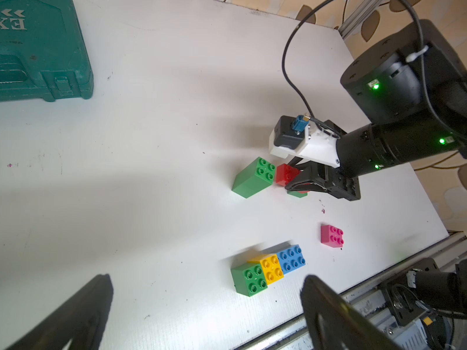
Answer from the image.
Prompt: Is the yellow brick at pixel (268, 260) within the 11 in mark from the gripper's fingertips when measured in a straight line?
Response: Yes.

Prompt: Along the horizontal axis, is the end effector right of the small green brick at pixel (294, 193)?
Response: No.

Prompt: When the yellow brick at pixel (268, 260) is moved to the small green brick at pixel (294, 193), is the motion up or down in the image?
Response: Up.

